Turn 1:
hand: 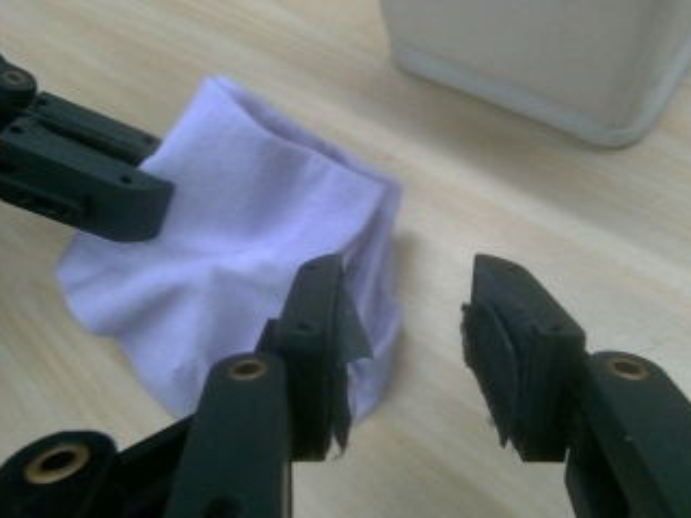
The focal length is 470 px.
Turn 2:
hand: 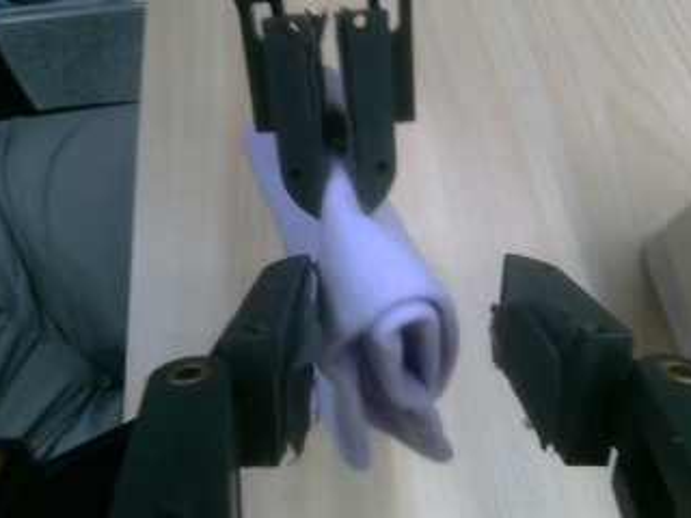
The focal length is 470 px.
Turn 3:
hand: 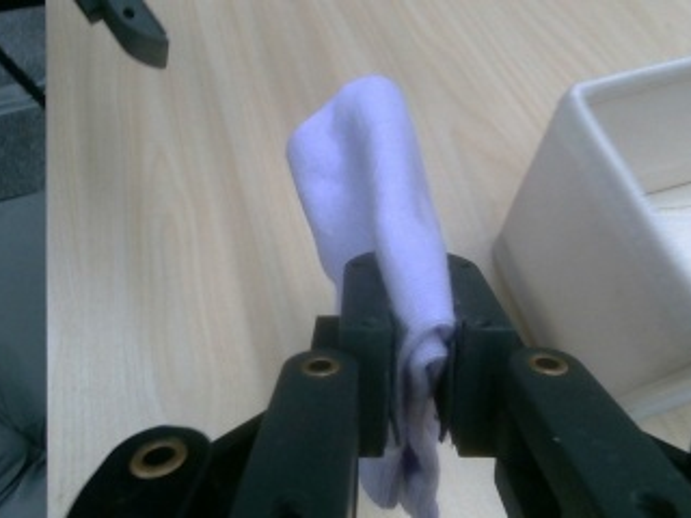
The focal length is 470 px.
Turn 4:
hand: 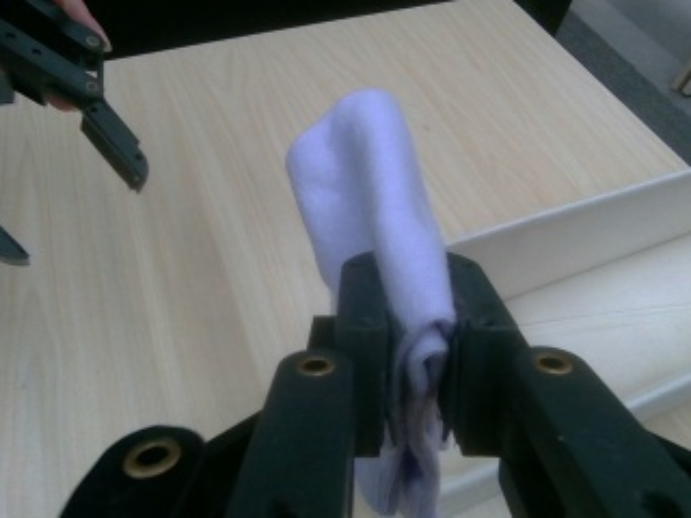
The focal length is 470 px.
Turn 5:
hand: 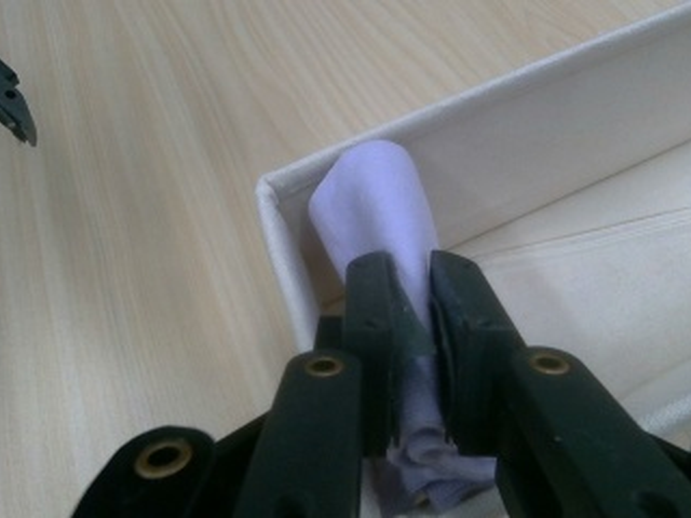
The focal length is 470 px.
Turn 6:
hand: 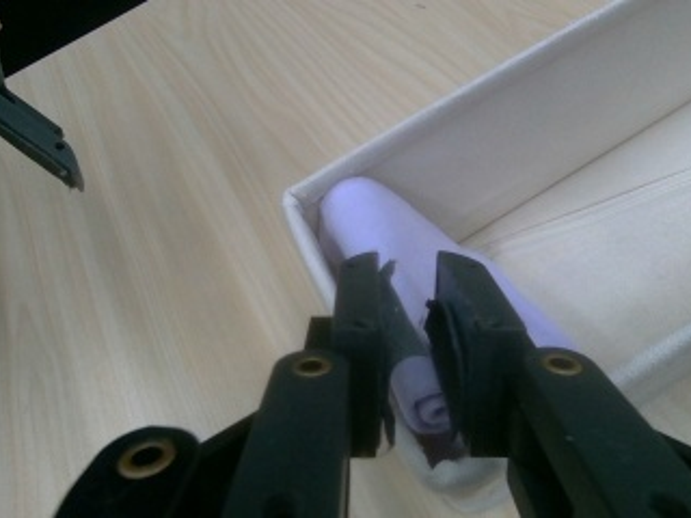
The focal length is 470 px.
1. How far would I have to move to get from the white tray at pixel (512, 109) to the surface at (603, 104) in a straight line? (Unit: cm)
5.8 centimetres
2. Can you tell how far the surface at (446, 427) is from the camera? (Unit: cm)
8.4 centimetres
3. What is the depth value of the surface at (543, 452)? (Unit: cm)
6.3 centimetres
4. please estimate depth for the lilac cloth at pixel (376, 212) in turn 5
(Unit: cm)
10.6 centimetres
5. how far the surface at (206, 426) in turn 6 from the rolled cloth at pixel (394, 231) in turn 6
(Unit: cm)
15.6 centimetres
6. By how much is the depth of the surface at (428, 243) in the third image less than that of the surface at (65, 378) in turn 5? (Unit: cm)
13.6 centimetres
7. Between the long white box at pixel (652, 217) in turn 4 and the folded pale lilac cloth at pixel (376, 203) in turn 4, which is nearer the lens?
the folded pale lilac cloth
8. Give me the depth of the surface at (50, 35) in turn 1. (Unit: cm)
27.5 centimetres
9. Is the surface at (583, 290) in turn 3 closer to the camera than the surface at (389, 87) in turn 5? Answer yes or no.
yes
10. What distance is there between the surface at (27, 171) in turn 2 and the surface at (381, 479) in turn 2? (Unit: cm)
27.6 centimetres
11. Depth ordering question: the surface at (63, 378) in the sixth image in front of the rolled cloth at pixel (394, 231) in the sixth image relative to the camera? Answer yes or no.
no
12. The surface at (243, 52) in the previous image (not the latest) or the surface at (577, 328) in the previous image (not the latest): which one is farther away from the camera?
the surface at (243, 52) in the previous image (not the latest)
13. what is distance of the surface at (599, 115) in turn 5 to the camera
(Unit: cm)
17.4 centimetres
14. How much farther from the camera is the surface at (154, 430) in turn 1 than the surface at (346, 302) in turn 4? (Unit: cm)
8.4 centimetres
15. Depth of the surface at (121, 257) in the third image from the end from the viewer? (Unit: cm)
33.5 centimetres
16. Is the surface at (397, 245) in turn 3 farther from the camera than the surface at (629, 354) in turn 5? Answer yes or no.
no
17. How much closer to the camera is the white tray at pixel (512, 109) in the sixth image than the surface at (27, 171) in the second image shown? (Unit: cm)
12.1 centimetres
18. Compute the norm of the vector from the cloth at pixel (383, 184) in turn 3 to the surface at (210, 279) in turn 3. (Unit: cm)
17.1 centimetres
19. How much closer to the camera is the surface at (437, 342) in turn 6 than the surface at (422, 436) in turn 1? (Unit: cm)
5.4 centimetres
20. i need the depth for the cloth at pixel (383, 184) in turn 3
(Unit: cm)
9.4 centimetres
